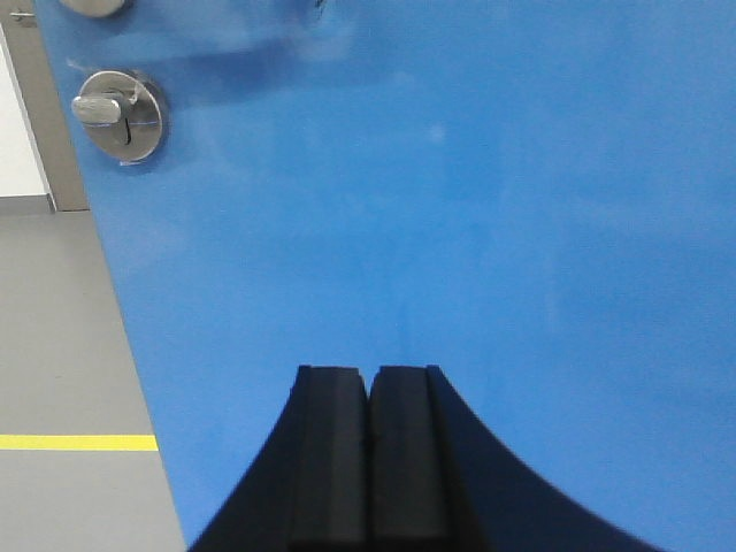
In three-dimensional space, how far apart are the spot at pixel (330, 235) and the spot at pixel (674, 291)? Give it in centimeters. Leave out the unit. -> 21.3
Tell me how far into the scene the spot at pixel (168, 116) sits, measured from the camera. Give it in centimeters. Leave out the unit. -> 34.2
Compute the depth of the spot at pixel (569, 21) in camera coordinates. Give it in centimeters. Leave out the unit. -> 29.0
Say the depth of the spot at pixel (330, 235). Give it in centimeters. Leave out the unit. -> 36.1
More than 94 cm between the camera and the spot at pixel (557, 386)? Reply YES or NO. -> NO
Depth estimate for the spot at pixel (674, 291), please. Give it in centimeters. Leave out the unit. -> 34.7
